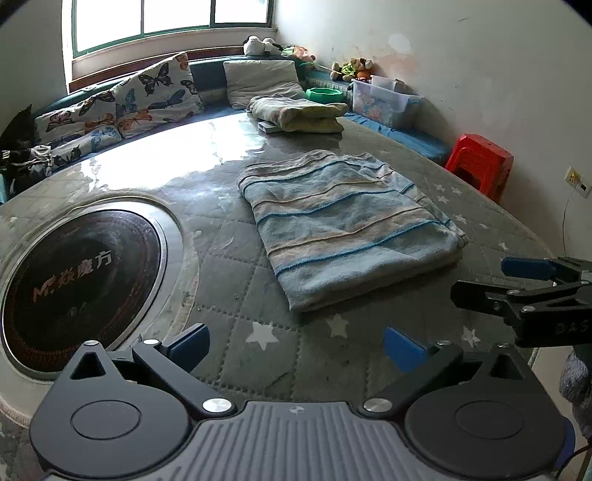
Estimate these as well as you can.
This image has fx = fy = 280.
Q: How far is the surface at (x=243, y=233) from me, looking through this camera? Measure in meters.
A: 0.269
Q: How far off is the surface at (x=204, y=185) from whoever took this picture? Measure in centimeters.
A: 33.6
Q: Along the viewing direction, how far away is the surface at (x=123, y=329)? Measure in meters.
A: 0.186
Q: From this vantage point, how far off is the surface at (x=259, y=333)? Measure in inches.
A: 7.8
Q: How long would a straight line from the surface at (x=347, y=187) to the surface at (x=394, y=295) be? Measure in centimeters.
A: 11.3
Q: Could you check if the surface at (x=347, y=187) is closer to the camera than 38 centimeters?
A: yep
